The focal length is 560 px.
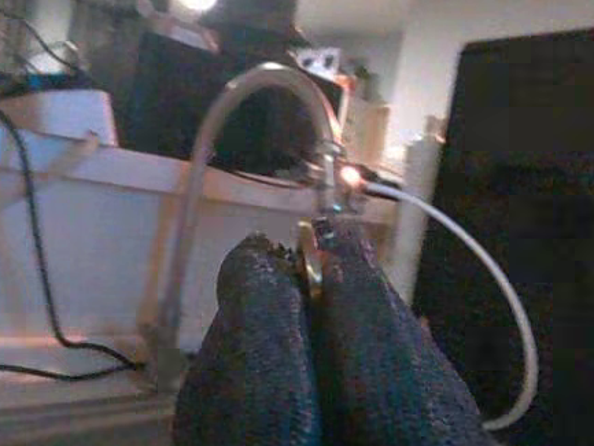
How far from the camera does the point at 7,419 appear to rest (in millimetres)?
439

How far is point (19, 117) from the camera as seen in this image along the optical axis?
1.508ft

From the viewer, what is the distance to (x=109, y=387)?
535 mm

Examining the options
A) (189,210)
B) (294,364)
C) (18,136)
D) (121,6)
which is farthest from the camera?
(121,6)

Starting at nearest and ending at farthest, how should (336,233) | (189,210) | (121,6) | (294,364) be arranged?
(294,364) < (336,233) < (189,210) < (121,6)

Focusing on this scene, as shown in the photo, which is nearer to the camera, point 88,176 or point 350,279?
point 350,279

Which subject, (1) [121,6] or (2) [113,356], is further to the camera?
(1) [121,6]

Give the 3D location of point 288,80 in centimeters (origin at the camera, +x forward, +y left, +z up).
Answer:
(46.4, 0.7, 11.9)

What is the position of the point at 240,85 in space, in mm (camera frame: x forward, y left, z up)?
(493, 50, 123)

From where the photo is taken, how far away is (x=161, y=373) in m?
0.538

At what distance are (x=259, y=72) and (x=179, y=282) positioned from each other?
0.225 m

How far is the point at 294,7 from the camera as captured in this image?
30.19 inches

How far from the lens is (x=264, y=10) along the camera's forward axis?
729 mm

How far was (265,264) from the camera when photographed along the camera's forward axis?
7.9 centimetres

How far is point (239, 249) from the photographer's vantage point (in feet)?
0.287

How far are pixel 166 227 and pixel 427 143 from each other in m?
0.334

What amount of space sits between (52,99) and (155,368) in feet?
0.885

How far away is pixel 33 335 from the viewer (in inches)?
20.22

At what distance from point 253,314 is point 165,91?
0.601 metres

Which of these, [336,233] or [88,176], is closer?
[336,233]

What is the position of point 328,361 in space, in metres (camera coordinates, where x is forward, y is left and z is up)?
(0.068, -0.004, -0.017)

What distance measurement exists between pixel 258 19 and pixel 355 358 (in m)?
0.718

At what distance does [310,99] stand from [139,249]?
24.7 cm
